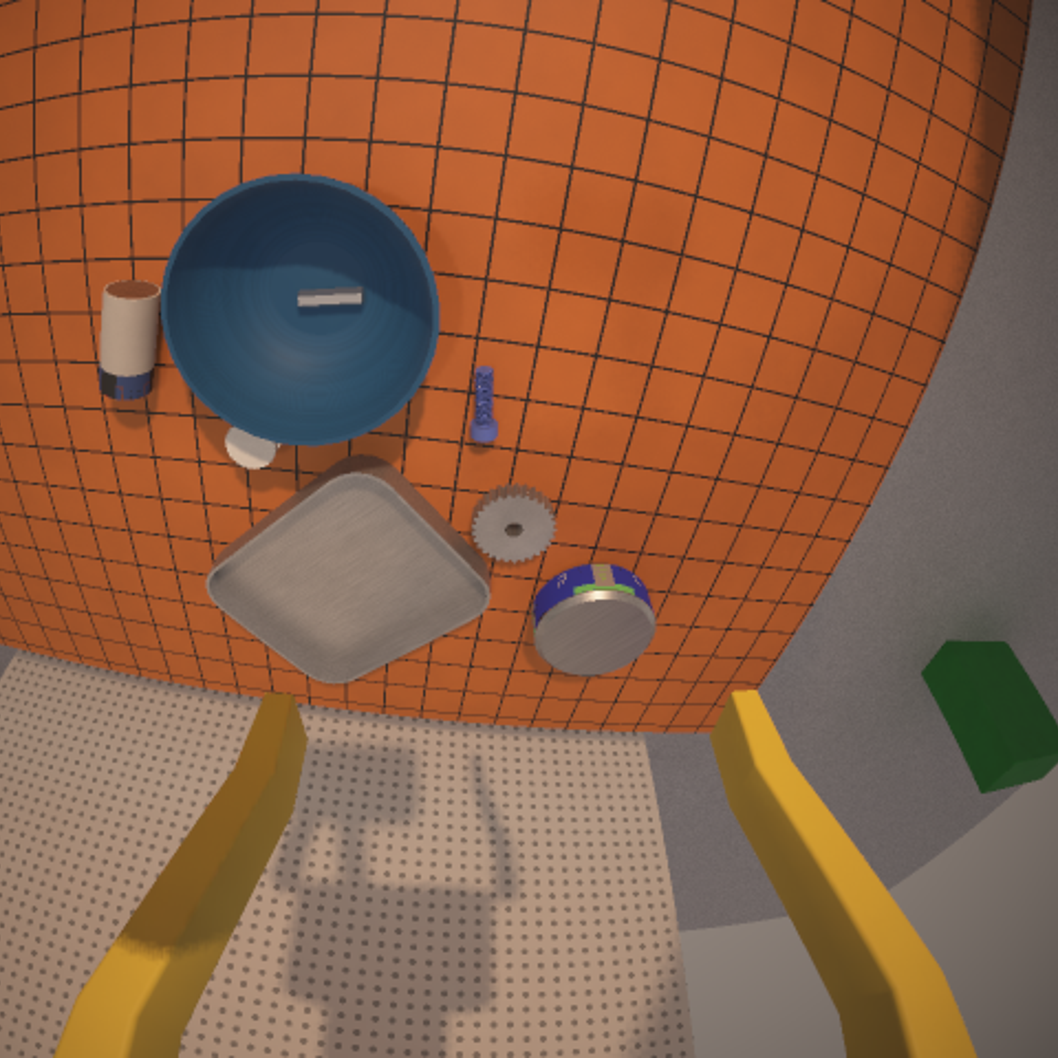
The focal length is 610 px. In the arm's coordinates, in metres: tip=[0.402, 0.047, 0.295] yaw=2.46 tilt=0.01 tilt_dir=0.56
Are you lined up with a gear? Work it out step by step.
Gear: at (508, 534)
Where the gripper would land: (488, 318)
Gap right in the image: about 0.015 m
Gap up in the image: about -0.134 m
Image right, in the arm's axes = (cos(yaw), sin(yaw)) = (cos(2.46), sin(2.46)) = (-0.777, 0.630)
Image up, in the arm's axes = (-sin(yaw), cos(yaw)) = (-0.630, -0.777)
Move = gap right * image right + gap up * image up = 0.015 * (-0.777, 0.630) + (-0.134) * (-0.630, -0.777) = (0.073, 0.114) m
Target = tip + move = (0.402, 0.047) + (0.073, 0.114) = (0.475, 0.161) m
Distance to move = sqrt(0.073^2 + 0.114^2) = 0.135 m
Lined up (within 0.02 m)? 0.135 >= 0.02, so no
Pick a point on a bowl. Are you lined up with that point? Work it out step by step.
Bowl: at (281, 342)
Where the gripper would land: (488, 318)
Gap right in the image: about -0.112 m
Gap up in the image: about -0.008 m
Image right, in the arm's axes = (cos(yaw), sin(yaw)) = (cos(2.46), sin(2.46)) = (-0.777, 0.630)
Image up, in the arm's axes = (-sin(yaw), cos(yaw)) = (-0.630, -0.777)
Move = gap right * image right + gap up * image up = -0.112 * (-0.777, 0.630) + (-0.008) * (-0.630, -0.777) = (0.092, -0.064) m
Target = tip + move = (0.402, 0.047) + (0.092, -0.064) = (0.494, -0.017) m
Distance to move = sqrt(0.092^2 + (-0.064)^2) = 0.112 m
Lined up (within 0.02 m)? 0.112 >= 0.02, so no
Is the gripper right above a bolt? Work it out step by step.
Bolt: at (483, 406)
Where the gripper would land: (488, 318)
Gap right in the image: about -0.002 m
Gap up in the image: about -0.047 m
Image right, in the arm's axes = (cos(yaw), sin(yaw)) = (cos(2.46), sin(2.46)) = (-0.777, 0.630)
Image up, in the arm's axes = (-sin(yaw), cos(yaw)) = (-0.630, -0.777)
Move = gap right * image right + gap up * image up = -0.002 * (-0.777, 0.630) + (-0.047) * (-0.630, -0.777) = (0.031, 0.035) m
Target = tip + move = (0.402, 0.047) + (0.031, 0.035) = (0.433, 0.082) m
Distance to move = sqrt(0.031^2 + 0.035^2) = 0.047 m
Lined up (within 0.02 m)? 0.047 >= 0.02, so no
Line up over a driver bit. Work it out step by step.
Driver bit: at (331, 296)
Where the gripper would land: (488, 318)
Gap right in the image: about -0.079 m
Gap up in the image: about 0.018 m
Image right, in the arm's axes = (cos(yaw), sin(yaw)) = (cos(2.46), sin(2.46)) = (-0.777, 0.630)
Image up, in the arm's axes = (-sin(yaw), cos(yaw)) = (-0.630, -0.777)
Move = gap right * image right + gap up * image up = -0.079 * (-0.777, 0.630) + 0.018 * (-0.630, -0.777) = (0.050, -0.064) m
Target = tip + move = (0.402, 0.047) + (0.050, -0.064) = (0.452, -0.017) m
Distance to move = sqrt(0.050^2 + (-0.064)^2) = 0.081 m
Lined up before the move (within 0.02 m)? 0.081 >= 0.02, so no
